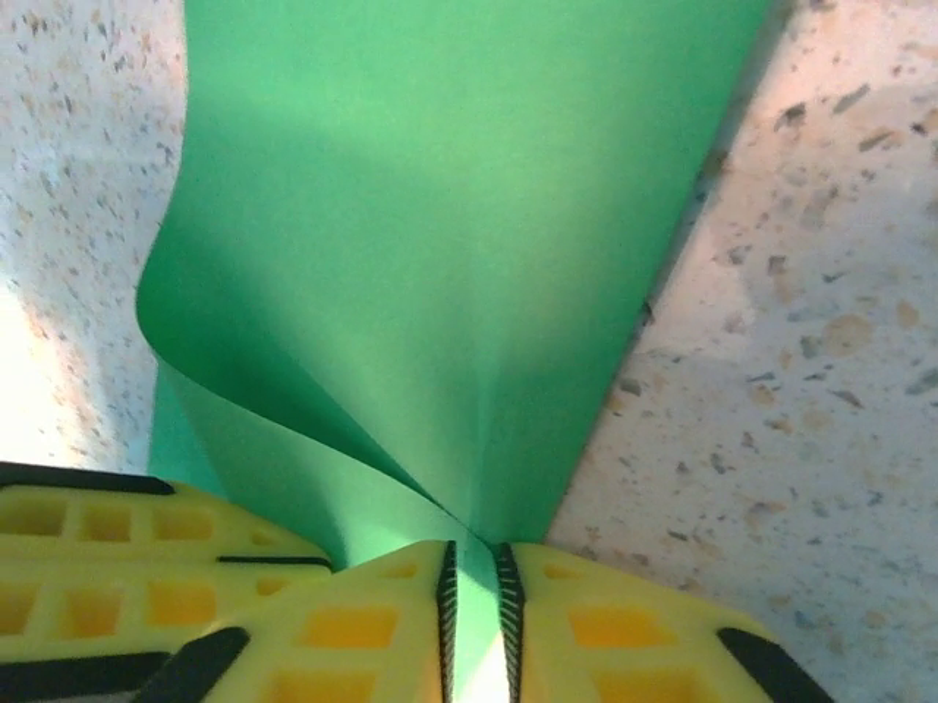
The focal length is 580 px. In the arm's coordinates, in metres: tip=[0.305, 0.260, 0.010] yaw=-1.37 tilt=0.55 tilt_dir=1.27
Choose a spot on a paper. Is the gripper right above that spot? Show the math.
Paper: at (440, 265)
Where the gripper would land: (485, 563)
Gap right in the picture ≈ -0.007 m
Gap up in the picture ≈ 0.048 m
Picture right, in the arm's axes = (cos(yaw), sin(yaw)) = (cos(-1.37), sin(-1.37)) = (0.199, -0.980)
Picture up, in the arm's axes = (-sin(yaw), cos(yaw)) = (0.980, 0.199)
Move = gap right × picture right + gap up × picture up = -0.007 × (0.199, -0.980) + 0.048 × (0.980, 0.199) = (0.046, 0.016) m
New position = tip + move = (0.305, 0.260) + (0.046, 0.016) = (0.351, 0.276) m
Length of the move = √(0.046² + 0.016²) = 0.049 m
Lined up (within 0.02 m)? 0.049 ≥ 0.02, so no
